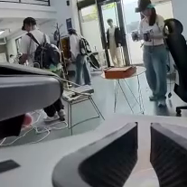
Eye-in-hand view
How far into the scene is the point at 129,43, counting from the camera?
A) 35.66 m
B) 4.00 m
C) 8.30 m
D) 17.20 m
B
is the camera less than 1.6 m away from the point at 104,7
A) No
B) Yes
A
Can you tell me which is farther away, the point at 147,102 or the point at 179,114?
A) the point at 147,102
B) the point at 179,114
A
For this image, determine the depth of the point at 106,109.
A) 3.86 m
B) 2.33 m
B
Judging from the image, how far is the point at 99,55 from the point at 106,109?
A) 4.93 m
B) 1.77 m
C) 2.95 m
C
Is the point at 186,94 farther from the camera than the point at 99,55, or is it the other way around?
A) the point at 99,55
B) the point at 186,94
A
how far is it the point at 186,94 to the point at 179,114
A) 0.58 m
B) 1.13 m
A
